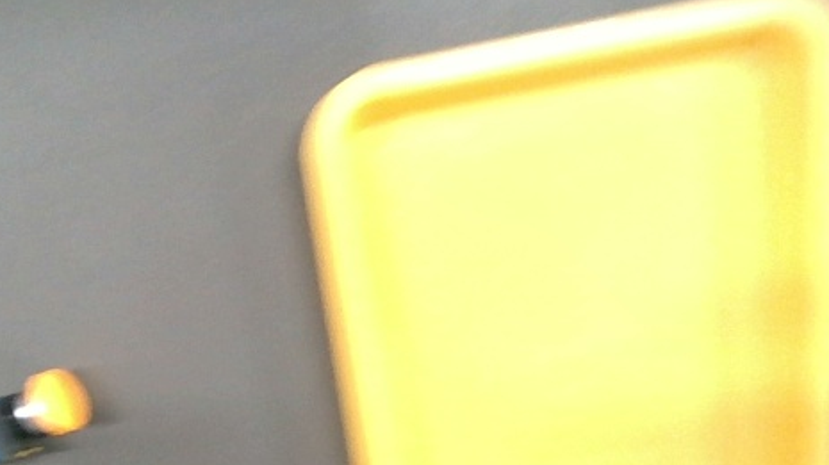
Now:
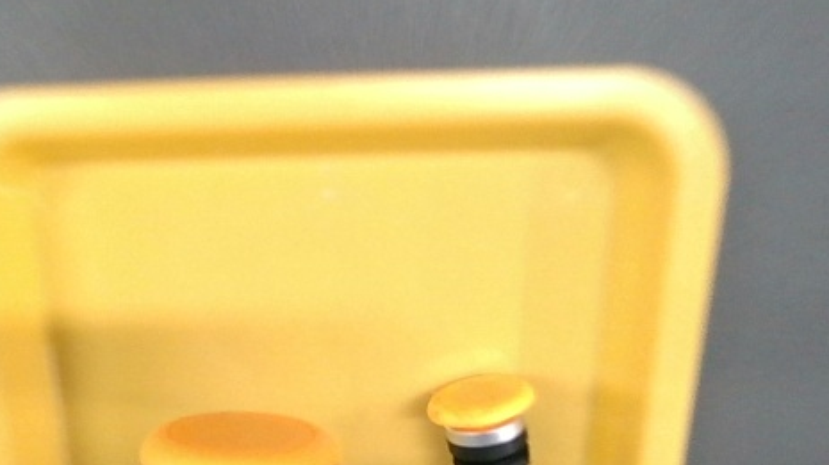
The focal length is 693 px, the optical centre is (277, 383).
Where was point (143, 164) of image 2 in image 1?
[435, 110]
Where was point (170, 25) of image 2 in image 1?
[446, 12]
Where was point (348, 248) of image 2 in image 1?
[582, 146]
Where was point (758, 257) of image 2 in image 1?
out of view
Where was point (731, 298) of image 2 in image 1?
out of view
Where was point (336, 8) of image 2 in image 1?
out of view
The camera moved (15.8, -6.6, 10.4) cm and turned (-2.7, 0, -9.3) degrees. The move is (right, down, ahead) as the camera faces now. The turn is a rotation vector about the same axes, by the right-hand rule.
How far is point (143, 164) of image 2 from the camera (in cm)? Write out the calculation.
Same point in image 1: (435, 110)
Lens distortion: small
With the camera's turn undone = (435, 110) rotated by (2.7, 0, 9.3) degrees = (484, 102)
Shift in x = 484 − 143 = 341 px
Pixels from centre = 484 − 277 = 207 px
Depth = (focal length × move right − pixels from centre × move ahead) / shift = (693 × 15.8 − 207 × 10.4) / 341 = (10949.4 − 2152.8) / 341 = 8796.6 / 341 = 25.8 cm
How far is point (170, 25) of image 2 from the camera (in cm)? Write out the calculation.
Same point in image 1: (446, 12)
Lens distortion: small
With the camera's turn undone = (446, 12) rotated by (2.7, 0, 9.3) degrees = (512, 2)
Shift in x = 512 − 170 = 342 px
Pixels from centre = 512 − 277 = 235 px
Depth = (focal length × move right − pixels from centre × move ahead) / shift = (693 × 15.8 − 235 × 10.4) / 342 = (10949.4 − 2444) / 342 = 8505.4 / 342 = 24.9 cm
